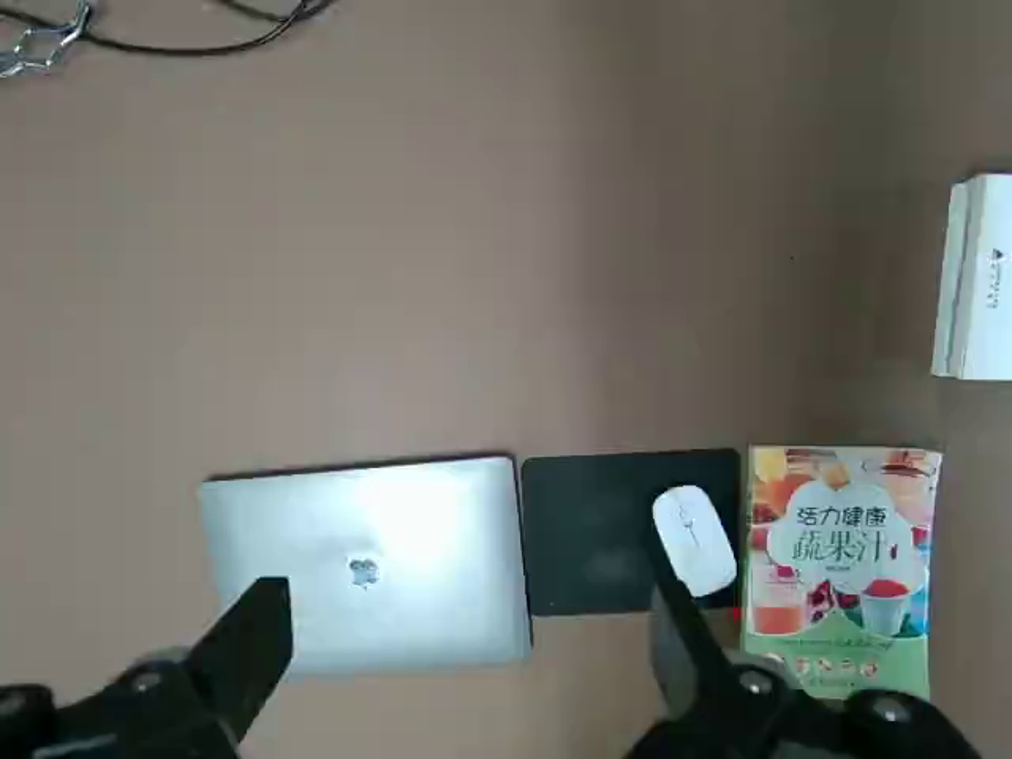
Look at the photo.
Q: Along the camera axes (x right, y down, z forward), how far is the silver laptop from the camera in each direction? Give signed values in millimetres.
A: (-106, 165, 596)
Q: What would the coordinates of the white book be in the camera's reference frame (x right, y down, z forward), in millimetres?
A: (398, -78, 519)
